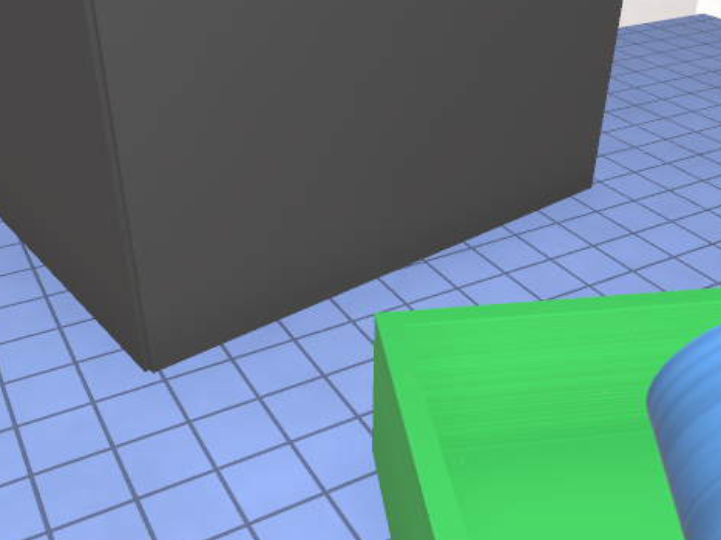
Query: If you measured straight from the spot at column 480, row 210 to the spot at column 90, row 321 with a ruler, what would you get?
A. 25 cm
B. 38 cm
C. 60 cm
Result: A
Query: Report the depth value at the spot at column 328, row 198.
A. 21 cm
B. 45 cm
Result: B
Query: The spot at column 660, row 210 is how far from the camera?
A. 58 cm
B. 111 cm
C. 212 cm
Result: A
Query: How far away from the viewer does the spot at column 480, row 210 sit?
A. 257 cm
B. 118 cm
C. 54 cm
D. 25 cm
Result: C
Query: Length of the straight line joining the spot at column 382, row 391 and the spot at column 362, row 355?
A. 11 cm
B. 7 cm
C. 4 cm
Result: A
Query: Along the viewing direction, how far away is the spot at column 362, row 355?
A. 44 cm
B. 190 cm
C. 91 cm
Result: A
